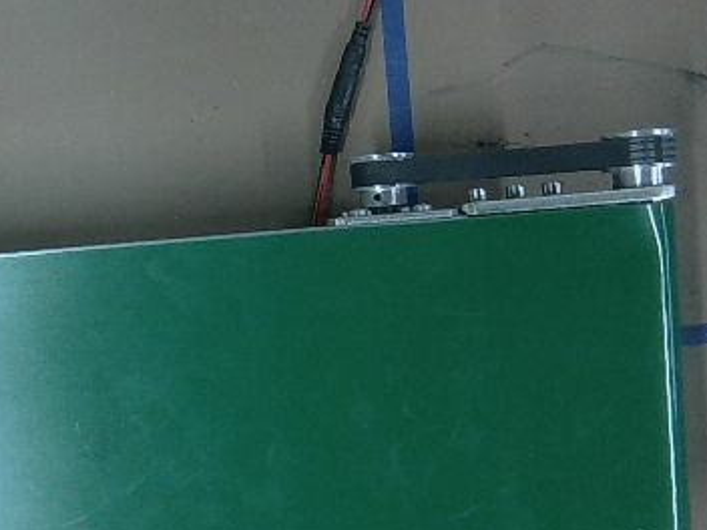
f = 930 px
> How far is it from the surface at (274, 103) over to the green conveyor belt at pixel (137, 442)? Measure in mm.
Approximately 164 millimeters.
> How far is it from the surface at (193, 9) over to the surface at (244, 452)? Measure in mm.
Approximately 199 millimeters.
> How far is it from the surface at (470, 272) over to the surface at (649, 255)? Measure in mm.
Approximately 68 millimeters.
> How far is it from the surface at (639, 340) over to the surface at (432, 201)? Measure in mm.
Approximately 101 millimeters.
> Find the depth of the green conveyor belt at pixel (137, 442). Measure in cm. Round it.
36 centimeters.
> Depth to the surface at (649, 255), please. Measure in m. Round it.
It's 0.37 meters away.
